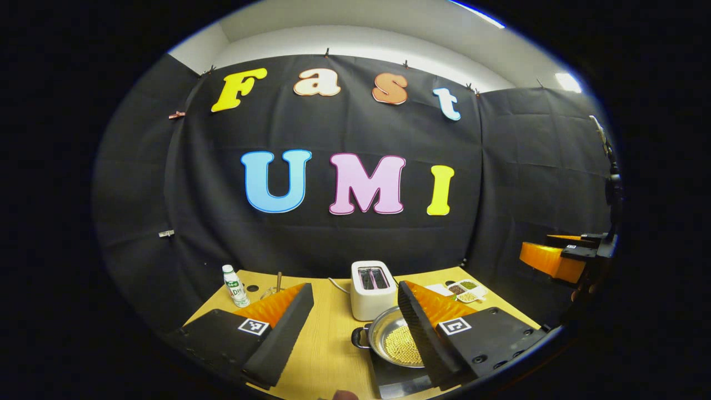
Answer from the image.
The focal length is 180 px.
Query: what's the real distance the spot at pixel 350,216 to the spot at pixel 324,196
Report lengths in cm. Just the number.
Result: 16.4
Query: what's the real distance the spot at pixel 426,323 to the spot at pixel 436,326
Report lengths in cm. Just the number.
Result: 0.7
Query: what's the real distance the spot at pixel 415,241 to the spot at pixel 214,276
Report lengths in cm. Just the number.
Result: 118.5
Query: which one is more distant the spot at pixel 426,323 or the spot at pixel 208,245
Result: spot at pixel 208,245
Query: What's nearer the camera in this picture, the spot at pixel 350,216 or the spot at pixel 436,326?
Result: spot at pixel 436,326
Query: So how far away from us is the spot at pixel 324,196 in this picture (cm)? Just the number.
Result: 81.9
